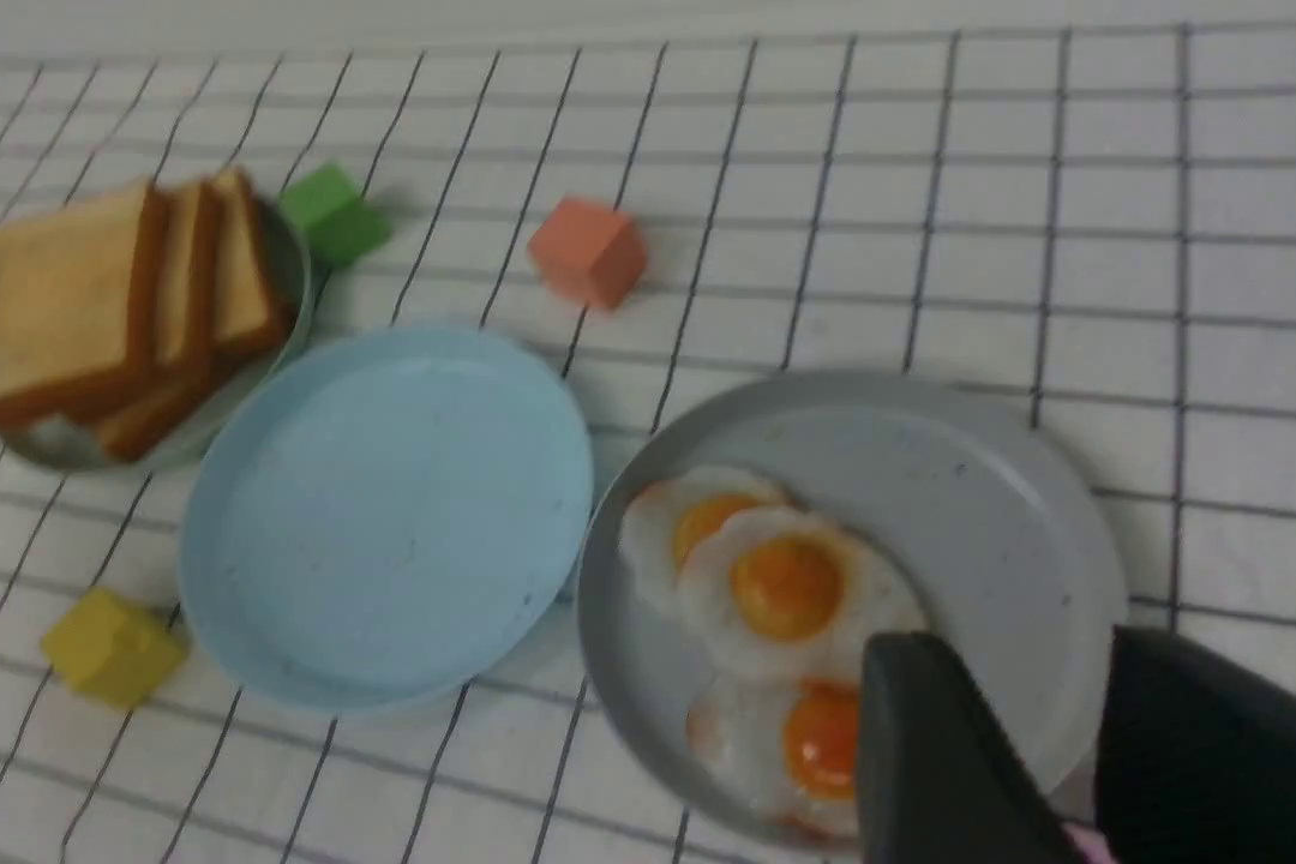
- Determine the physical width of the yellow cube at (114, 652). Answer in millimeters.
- Something like 47 millimeters.
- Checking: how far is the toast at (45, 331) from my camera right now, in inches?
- The depth is 19.4 inches.
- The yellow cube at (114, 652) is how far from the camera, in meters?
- About 0.438 meters.
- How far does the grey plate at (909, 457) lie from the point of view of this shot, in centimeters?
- Looks like 41.4 centimeters.
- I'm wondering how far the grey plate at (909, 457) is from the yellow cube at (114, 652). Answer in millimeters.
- Approximately 322 millimeters.
